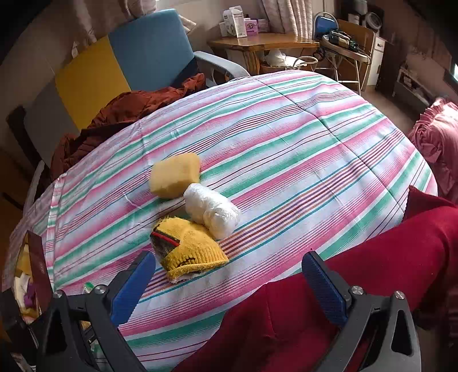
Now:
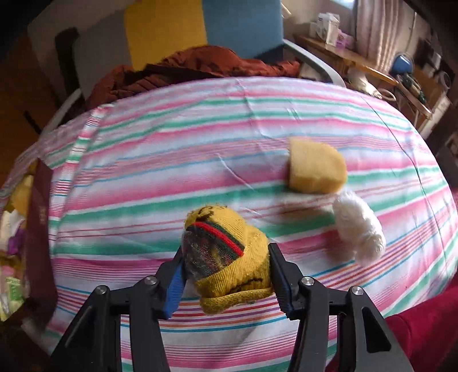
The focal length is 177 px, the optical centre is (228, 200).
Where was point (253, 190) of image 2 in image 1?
[141, 209]
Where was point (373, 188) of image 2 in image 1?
[246, 166]
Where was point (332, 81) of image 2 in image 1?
[233, 77]
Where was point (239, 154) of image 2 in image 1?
[135, 187]
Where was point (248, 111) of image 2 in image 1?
[142, 149]
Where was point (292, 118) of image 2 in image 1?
[174, 138]
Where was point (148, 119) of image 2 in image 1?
[87, 180]
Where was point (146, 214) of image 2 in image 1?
[93, 244]
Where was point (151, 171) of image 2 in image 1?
[92, 217]
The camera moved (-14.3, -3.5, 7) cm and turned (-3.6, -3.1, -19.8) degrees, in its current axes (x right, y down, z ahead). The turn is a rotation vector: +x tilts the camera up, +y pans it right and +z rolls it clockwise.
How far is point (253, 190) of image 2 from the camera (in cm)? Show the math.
Same point in image 1: (141, 209)
Lens distortion: too large to triangulate
Depth by eye ≈ 19.0 cm
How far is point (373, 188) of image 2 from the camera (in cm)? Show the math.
Same point in image 1: (246, 166)
Lens distortion: too large to triangulate
Depth by eye ≈ 18.4 cm
